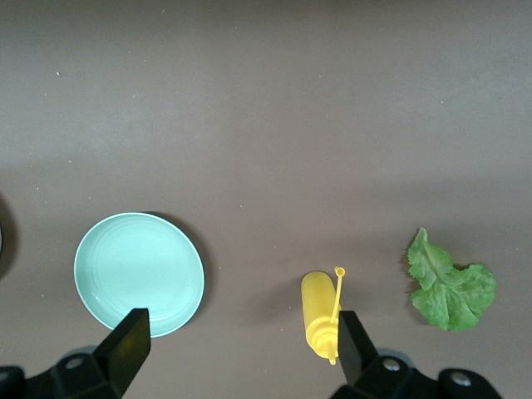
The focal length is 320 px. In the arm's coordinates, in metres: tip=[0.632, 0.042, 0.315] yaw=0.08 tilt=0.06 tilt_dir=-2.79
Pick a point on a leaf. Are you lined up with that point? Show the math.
Leaf: pixel (453, 297)
Going straight down, the gripper lands at: (270, 213)
Gap right in the image ≈ 0.270 m
Gap up in the image ≈ -0.126 m
Image right, in the arm's axes = (cos(yaw), sin(yaw)) = (cos(0.08), sin(0.08)) = (0.997, 0.080)
Image up, in the arm's axes = (-sin(yaw), cos(yaw)) = (-0.080, 0.997)
Move = gap right × image right + gap up × image up = 0.270 × (0.997, 0.080) + (-0.126) × (-0.080, 0.997) = (0.279, -0.104) m
New position = tip + move = (0.632, 0.042) + (0.279, -0.104) = (0.911, -0.062) m
Distance to move = √(0.279² + (-0.104)²) = 0.298 m
Lined up (within 0.02 m)? 0.298 ≥ 0.02, so no
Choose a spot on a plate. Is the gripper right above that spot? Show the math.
Plate: pixel (135, 261)
Going straight down, the gripper lands at: (270, 213)
Gap right in the image ≈ -0.208 m
Gap up in the image ≈ -0.075 m
Image right, in the arm's axes = (cos(yaw), sin(yaw)) = (cos(0.08), sin(0.08)) = (0.997, 0.080)
Image up, in the arm's axes = (-sin(yaw), cos(yaw)) = (-0.080, 0.997)
Move = gap right × image right + gap up × image up = -0.208 × (0.997, 0.080) + (-0.075) × (-0.080, 0.997) = (-0.201, -0.091) m
New position = tip + move = (0.632, 0.042) + (-0.201, -0.091) = (0.431, -0.049) m
Distance to move = √((-0.201)² + (-0.091)²) = 0.221 m
Lined up (within 0.02 m)? 0.221 ≥ 0.02, so no
